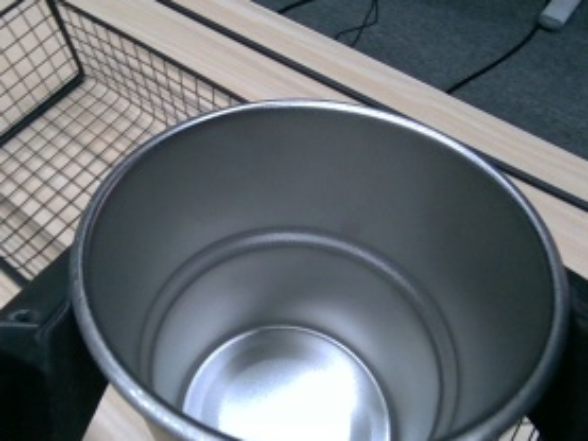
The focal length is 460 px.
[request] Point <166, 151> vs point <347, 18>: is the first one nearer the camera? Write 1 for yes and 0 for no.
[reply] 1
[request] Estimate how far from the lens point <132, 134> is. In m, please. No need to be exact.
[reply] 0.33
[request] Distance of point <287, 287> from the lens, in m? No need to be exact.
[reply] 0.11
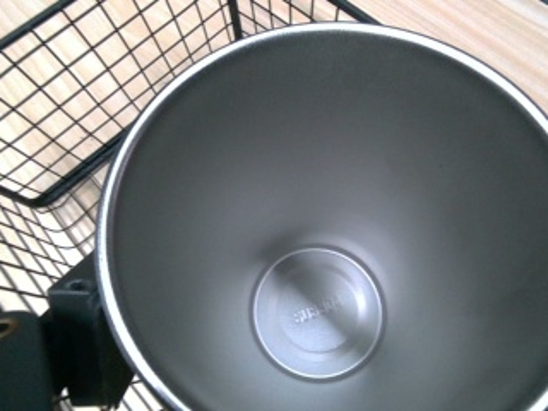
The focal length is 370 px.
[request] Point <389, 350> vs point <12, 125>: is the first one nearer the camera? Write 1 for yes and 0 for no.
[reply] 1
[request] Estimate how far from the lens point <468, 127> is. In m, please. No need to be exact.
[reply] 0.08
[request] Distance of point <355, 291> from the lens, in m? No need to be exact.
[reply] 0.12
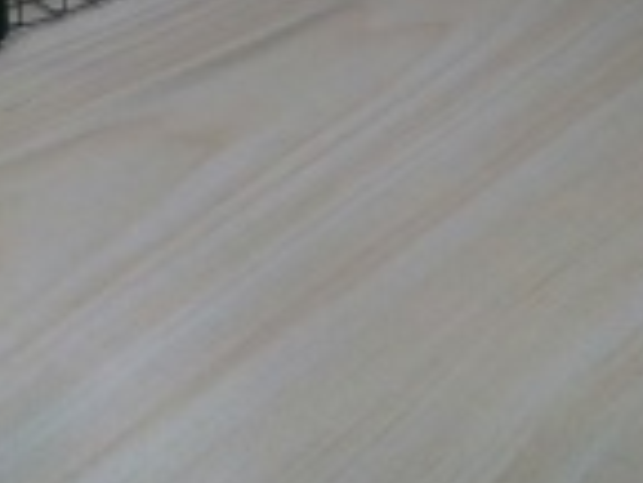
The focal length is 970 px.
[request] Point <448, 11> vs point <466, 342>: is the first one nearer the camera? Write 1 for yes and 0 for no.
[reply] 0
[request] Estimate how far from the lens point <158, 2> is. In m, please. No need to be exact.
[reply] 0.26
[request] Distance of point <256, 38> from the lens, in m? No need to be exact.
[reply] 0.25
